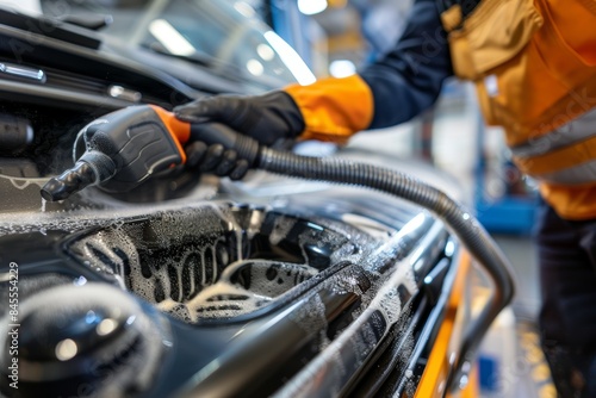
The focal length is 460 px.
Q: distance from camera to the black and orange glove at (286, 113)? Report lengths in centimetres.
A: 67 cm
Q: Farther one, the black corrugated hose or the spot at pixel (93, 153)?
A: The black corrugated hose
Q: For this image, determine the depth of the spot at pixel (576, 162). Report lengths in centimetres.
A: 67 cm
